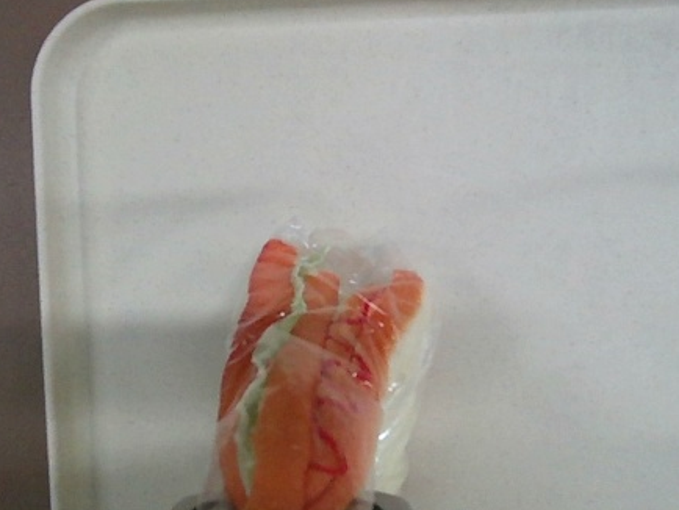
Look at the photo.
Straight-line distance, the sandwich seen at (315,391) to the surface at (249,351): 2.5 cm.
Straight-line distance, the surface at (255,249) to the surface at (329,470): 11.8 cm.
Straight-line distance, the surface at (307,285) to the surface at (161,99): 10.0 cm.
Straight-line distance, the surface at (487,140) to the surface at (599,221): 4.8 cm.
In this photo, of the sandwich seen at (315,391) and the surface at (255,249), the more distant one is the surface at (255,249).
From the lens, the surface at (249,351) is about 14.2 cm away.
